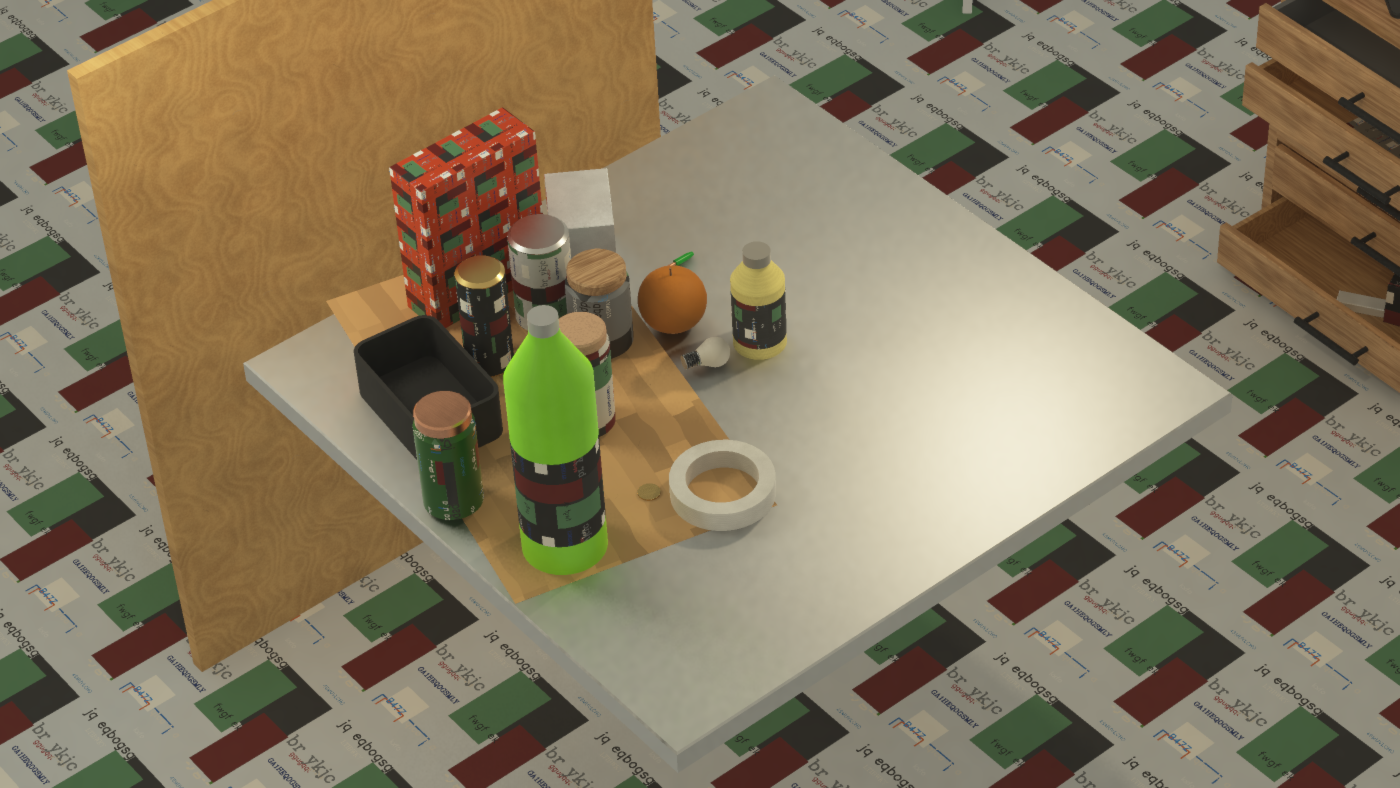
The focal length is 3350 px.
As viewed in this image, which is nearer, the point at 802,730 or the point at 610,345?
the point at 610,345

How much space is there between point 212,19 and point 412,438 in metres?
0.55

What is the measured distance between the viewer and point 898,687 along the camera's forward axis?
4174 mm

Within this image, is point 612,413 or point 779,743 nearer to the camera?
point 612,413

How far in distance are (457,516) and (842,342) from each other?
47.9cm

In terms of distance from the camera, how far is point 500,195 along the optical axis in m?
3.60

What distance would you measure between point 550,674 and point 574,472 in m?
0.97

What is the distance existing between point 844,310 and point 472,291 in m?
0.42

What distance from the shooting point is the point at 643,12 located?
13.570 feet

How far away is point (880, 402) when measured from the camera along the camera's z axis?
139.43 inches

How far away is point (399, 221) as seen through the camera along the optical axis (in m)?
3.60

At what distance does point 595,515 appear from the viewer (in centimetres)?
334.3

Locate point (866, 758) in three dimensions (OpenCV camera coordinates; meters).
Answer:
(0.204, 0.446, 4.091)

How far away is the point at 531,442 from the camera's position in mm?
3254

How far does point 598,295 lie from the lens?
3540 mm

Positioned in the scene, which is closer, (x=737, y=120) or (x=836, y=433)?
(x=836, y=433)

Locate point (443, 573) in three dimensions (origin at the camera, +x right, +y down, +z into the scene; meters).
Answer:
(-0.334, 0.233, 4.352)

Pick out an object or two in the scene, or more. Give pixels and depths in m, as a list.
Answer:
- bin [421,371]: 3.602 m
